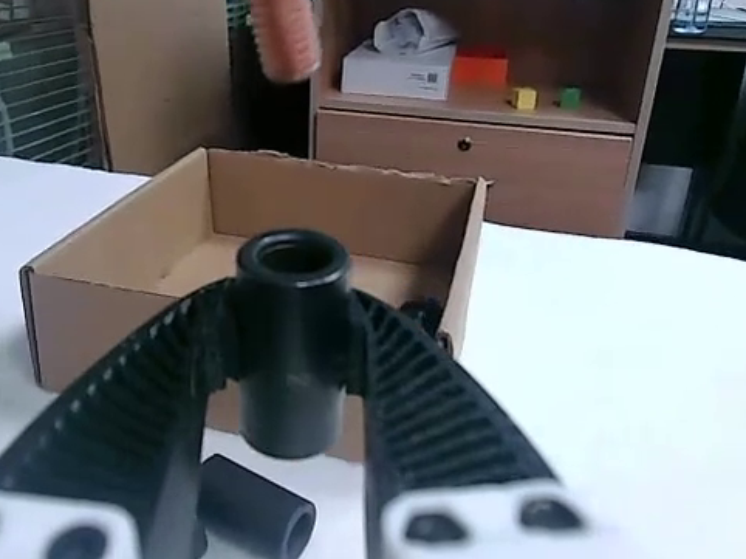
The black sleeve has a depth from the camera of 5 inches.
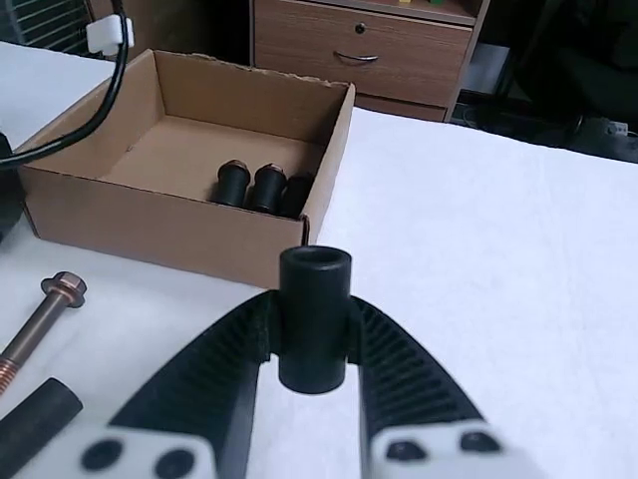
The sleeve has a depth from the camera of 5 inches.
